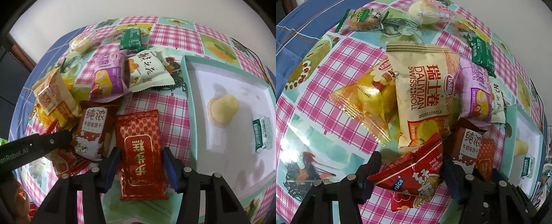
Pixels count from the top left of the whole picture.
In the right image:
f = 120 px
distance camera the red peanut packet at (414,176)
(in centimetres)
roughly 8.1 cm
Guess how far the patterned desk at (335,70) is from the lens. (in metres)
roughly 0.125 m
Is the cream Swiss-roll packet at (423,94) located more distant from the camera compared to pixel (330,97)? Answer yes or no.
no
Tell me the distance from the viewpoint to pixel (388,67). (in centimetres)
roughly 9.2 cm
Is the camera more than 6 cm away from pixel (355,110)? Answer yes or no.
yes
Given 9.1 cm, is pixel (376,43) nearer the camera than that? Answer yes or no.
no
